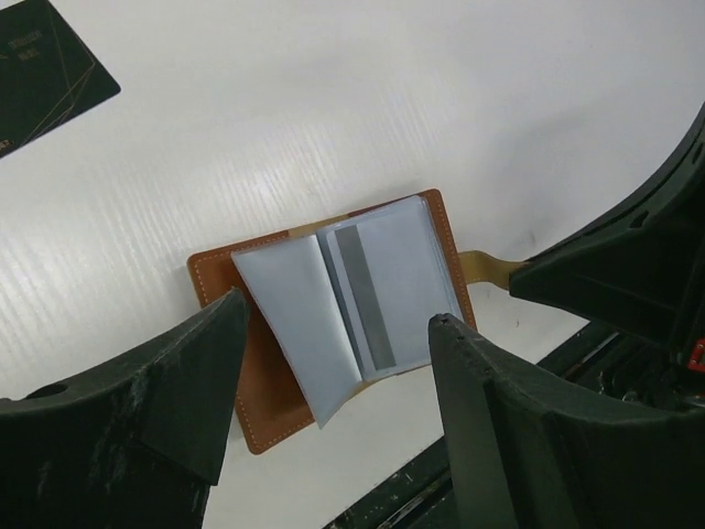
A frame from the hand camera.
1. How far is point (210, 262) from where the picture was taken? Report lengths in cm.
22.6 centimetres
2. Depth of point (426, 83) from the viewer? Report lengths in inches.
11.8 inches
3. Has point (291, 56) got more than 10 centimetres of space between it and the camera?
yep
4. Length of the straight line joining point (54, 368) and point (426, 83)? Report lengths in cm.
27.7 centimetres
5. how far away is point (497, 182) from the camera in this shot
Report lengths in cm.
32.1 centimetres
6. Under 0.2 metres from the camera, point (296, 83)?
nope
